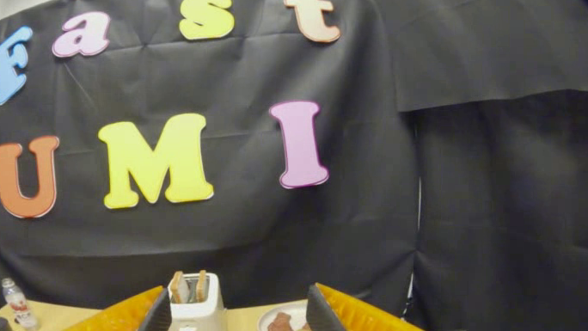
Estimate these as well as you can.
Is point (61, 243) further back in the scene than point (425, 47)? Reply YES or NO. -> NO.
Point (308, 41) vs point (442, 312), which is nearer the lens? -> point (442, 312)
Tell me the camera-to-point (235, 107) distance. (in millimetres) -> 882
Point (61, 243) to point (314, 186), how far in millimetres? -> 885
